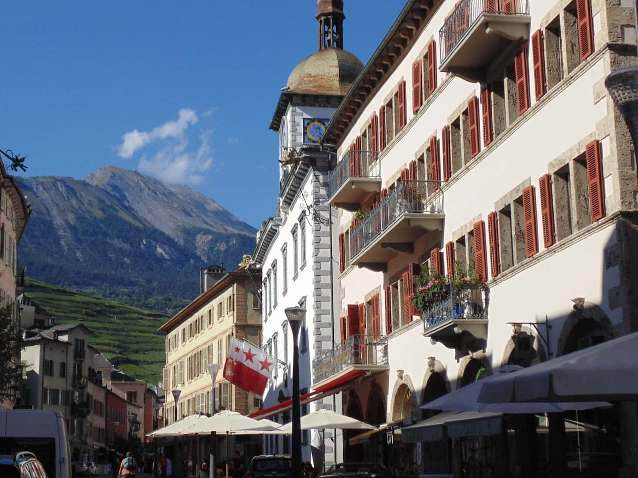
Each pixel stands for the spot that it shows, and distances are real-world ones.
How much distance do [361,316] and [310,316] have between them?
7.14m

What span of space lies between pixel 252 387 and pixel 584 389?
31.1 meters

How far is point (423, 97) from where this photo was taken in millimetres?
29543

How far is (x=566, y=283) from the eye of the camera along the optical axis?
20041mm

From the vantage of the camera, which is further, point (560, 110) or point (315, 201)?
point (315, 201)

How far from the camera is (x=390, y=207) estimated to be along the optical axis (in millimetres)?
29556

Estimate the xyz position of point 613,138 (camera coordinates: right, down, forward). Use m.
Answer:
(4.98, -1.69, 18.20)

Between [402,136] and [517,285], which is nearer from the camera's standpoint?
[517,285]

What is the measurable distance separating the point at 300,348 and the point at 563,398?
35.6 meters

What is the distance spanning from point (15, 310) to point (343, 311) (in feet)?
79.9

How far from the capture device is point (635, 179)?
59.2 ft

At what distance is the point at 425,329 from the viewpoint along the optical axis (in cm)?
2680

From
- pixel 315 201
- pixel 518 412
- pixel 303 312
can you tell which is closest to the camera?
pixel 518 412

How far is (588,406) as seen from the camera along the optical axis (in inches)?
610

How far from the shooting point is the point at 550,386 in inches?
429

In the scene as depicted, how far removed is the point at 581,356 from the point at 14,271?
5471cm

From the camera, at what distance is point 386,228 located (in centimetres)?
2959

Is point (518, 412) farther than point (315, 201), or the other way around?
point (315, 201)

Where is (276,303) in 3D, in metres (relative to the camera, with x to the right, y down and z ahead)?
(-2.22, 3.39, 56.65)

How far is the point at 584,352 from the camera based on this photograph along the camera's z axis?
12083 mm

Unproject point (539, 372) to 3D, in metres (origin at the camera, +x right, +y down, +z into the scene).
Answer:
(2.34, 1.41, 11.41)

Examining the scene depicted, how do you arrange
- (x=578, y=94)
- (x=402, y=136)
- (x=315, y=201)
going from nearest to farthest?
(x=578, y=94), (x=402, y=136), (x=315, y=201)

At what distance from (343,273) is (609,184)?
2215cm
